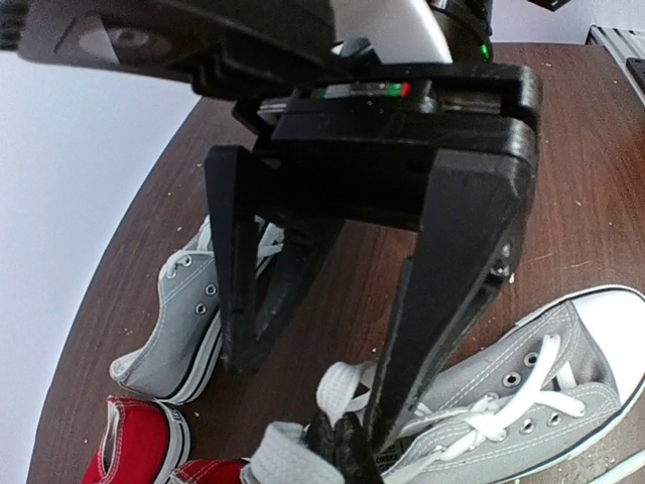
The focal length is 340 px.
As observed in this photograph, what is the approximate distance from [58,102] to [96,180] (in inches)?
5.59

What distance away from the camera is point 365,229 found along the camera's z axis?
28.9 centimetres

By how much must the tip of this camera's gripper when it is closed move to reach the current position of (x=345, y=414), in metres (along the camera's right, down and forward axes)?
(0.003, -0.008, -0.006)

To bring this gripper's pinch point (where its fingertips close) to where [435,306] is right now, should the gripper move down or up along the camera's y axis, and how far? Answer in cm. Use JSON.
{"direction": "up", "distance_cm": 4.1}

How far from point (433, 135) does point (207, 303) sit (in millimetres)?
229

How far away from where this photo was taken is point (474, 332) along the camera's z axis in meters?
0.213

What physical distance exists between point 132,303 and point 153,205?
0.521 ft

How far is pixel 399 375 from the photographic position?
0.078m

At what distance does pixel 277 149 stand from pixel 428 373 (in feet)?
0.263

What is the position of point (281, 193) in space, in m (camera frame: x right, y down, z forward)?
(-0.017, -0.020, 0.115)

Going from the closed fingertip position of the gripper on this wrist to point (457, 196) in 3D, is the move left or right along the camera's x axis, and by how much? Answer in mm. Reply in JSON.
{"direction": "right", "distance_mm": 25}

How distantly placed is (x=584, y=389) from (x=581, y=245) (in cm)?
12.7

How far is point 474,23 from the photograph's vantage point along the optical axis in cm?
10.0

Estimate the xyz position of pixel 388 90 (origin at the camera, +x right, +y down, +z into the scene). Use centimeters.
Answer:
(1.5, -4.2, 8.0)

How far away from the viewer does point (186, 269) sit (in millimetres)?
254

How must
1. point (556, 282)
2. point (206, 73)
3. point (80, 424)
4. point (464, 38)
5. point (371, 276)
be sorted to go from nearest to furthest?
1. point (206, 73)
2. point (464, 38)
3. point (556, 282)
4. point (371, 276)
5. point (80, 424)

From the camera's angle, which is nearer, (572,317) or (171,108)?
(572,317)

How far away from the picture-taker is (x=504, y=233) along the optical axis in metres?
0.063

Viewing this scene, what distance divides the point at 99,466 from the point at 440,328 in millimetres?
293

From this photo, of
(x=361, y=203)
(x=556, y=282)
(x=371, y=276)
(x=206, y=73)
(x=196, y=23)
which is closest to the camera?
(x=196, y=23)

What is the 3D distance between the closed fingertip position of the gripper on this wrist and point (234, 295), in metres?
0.052

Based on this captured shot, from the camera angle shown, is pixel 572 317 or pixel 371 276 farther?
pixel 371 276

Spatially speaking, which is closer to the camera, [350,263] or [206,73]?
[206,73]

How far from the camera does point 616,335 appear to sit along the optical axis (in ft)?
0.447

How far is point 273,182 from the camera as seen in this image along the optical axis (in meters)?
0.111

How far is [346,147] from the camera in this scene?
0.086 meters

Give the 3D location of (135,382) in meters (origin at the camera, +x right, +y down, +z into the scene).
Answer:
(-0.148, 0.099, 0.214)
